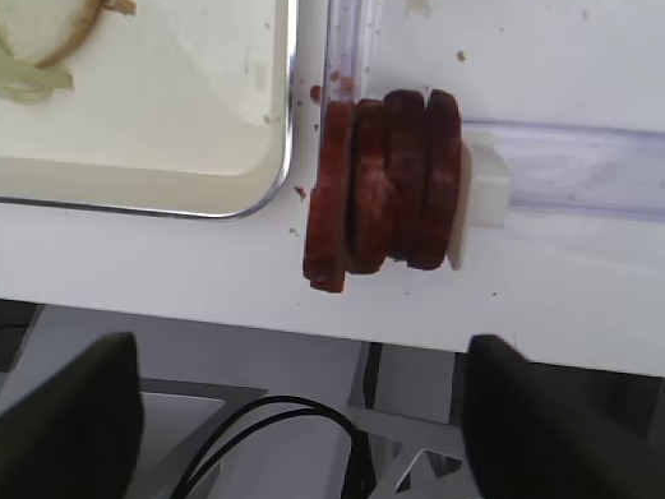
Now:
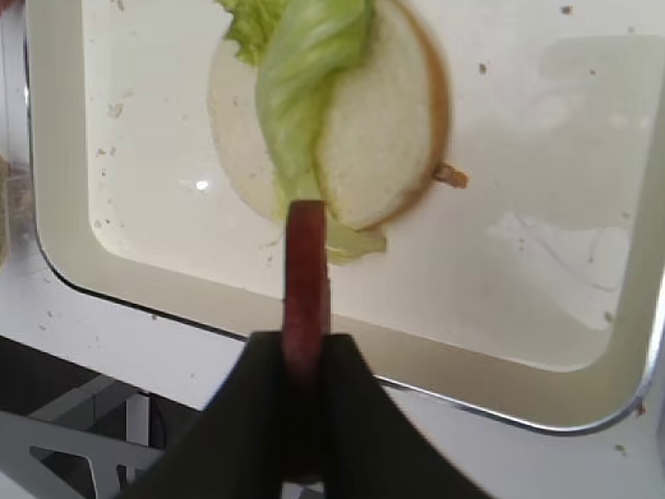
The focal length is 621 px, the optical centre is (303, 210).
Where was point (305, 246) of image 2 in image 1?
moved
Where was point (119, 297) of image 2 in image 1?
out of view
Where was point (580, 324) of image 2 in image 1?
[247, 129]
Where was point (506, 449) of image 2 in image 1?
[208, 253]
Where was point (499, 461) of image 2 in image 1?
[205, 264]
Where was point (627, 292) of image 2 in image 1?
[277, 95]
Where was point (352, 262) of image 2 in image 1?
[42, 101]
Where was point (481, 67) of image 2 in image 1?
out of view
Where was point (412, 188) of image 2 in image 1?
[80, 16]
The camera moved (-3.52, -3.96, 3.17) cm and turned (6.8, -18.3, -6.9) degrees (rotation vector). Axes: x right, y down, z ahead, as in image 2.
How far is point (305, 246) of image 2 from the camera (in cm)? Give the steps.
Match in image 1: it moved, so can't triangulate
Estimated depth: about 11.6 cm
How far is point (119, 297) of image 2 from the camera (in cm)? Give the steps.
Match in image 1: out of view, so can't triangulate
Estimated depth: about 27.6 cm
